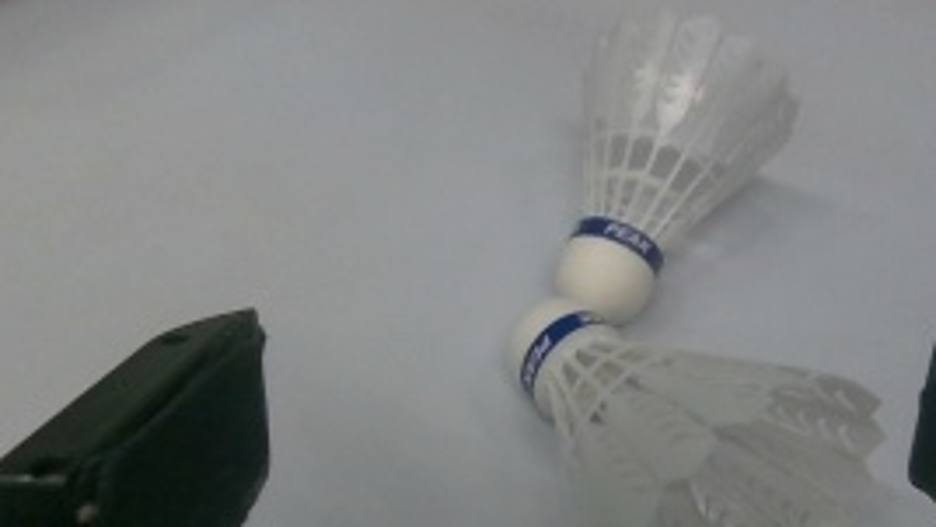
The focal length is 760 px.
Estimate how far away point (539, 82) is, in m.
0.285
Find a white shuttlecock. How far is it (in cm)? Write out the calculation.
Position in the image: (689, 102)
Endpoints: (576, 227), (739, 36)
Span in pixels = √((739 − 576)² + (227 − 36)²) = 251 px
True span ≈ 6.6 cm
Depth = focal length × true span ÷ span in pixels = 760 × 6.6 ÷ 251 = 20.0 cm
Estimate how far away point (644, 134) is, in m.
0.204
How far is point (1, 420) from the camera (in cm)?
18.7
